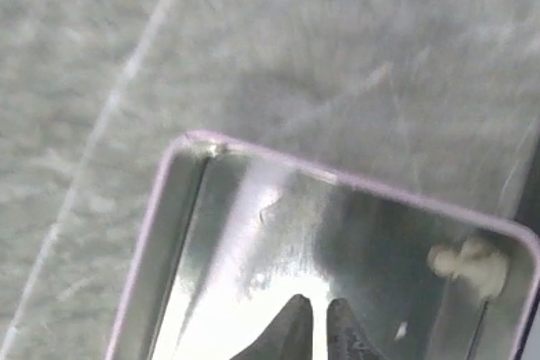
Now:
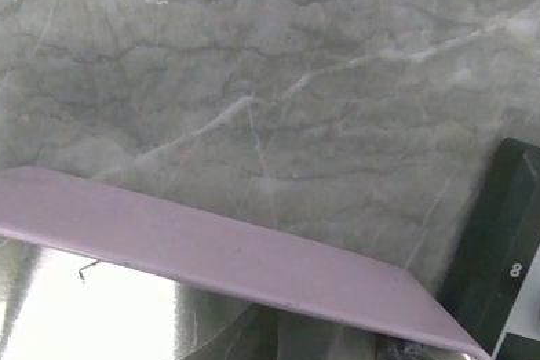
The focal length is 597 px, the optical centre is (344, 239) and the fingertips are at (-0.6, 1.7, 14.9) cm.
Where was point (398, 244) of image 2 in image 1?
[498, 169]
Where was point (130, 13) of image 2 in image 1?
[315, 16]
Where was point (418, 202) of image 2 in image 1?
[512, 136]
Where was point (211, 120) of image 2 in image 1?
[365, 81]
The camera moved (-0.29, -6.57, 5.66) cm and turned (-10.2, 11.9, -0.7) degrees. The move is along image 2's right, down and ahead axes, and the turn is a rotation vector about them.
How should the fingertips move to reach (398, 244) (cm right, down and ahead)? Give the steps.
In image 1: (498, 169)
Lens distortion: small
With the camera's turn undone = (498, 169) rotated by (10.2, -11.9, 0.7) degrees = (375, 63)
Parallax in y = 63 - 244 = -181 px
Pixels from centre = 63 - 239 = -176 px
Depth = (focal length × move down - pixels from centre × move ahead) / parallax = (597 × (-6.57) - (-176) × 5.66) / (-181) = (-3922.29 - (-996.16)) / (-181) = -2926.13 / (-181) = 16.2 cm
Right of the camera = (x - centre x) × depth / focal length = (398 - 344) × 16.2 / 597 = 1.5 cm
Down from the camera = (y - centre y) × depth / focal length = (244 - 239) × 16.2 / 597 = 0.1 cm
Offset = (right, down, depth) - fingertips = (1.5, 0.1, 16.2) - (-0.6, 1.7, 14.9) = (2.1, -1.6, 1.3) cm
Between the fingers? no
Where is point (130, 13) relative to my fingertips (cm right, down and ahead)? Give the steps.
In image 1: (315, 16)
Lens distortion: small
With the camera's turn undone = (315, 16) rotated by (10.2, -11.9, 0.7) degrees = (182, -127)
Parallax in y = -127 - 13 = -140 px
Pixels from centre = -127 - 239 = -366 px
Depth = (focal length × move down - pixels from centre × move ahead) / parallax = (597 × (-6.57) - (-366) × 5.66) / (-140) = (-3922.29 - (-2071.56)) / (-140) = -1850.73 / (-140) = 13.2 cm
Right of the camera = (x - centre x) × depth / focal length = (130 - 344) × 13.2 / 597 = -4.7 cm
Down from the camera = (y - centre y) × depth / focal length = (13 - 239) × 13.2 / 597 = -5.0 cm
Offset = (right, down, depth) - fingertips = (-4.7, -5.0, 13.2) - (-0.6, 1.7, 14.9) = (-4.1, -6.7, -1.7) cm
Between the fingers? no
